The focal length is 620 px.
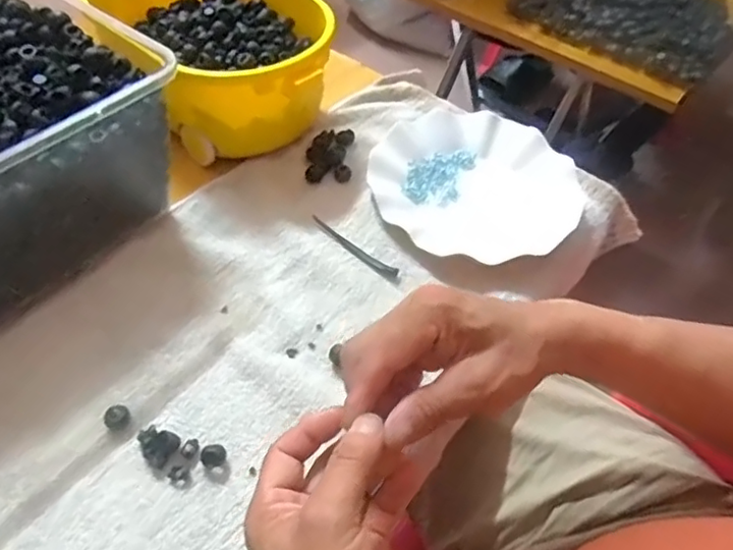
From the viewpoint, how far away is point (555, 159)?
1.809 feet

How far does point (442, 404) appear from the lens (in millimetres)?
326

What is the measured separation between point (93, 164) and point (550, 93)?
122.0cm

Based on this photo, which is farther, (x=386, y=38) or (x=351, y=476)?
(x=386, y=38)

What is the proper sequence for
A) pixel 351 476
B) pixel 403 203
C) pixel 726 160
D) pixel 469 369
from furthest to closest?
1. pixel 726 160
2. pixel 403 203
3. pixel 469 369
4. pixel 351 476

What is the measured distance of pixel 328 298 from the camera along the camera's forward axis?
478mm

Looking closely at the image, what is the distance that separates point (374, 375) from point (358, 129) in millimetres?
340

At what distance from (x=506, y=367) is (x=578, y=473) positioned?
0.611 ft

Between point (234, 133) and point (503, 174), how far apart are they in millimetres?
242

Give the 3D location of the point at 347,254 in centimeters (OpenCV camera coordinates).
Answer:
(-1.5, -1.7, 50.9)

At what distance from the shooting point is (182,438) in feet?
1.31

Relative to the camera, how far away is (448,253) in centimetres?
48.6

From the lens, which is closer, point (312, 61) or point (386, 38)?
point (312, 61)

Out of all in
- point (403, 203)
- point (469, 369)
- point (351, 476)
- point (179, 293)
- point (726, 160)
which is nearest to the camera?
point (351, 476)

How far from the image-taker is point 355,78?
2.332 feet

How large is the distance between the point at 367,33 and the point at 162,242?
1388mm

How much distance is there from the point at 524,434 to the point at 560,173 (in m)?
0.22

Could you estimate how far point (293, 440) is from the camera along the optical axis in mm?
343

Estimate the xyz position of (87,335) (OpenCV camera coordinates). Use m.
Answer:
(-0.214, 0.046, 0.475)

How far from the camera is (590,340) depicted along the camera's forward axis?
0.36m

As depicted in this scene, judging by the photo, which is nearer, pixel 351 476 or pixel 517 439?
pixel 351 476

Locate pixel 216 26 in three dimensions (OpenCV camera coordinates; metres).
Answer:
(-0.137, -0.226, 0.565)

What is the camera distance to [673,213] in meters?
1.26
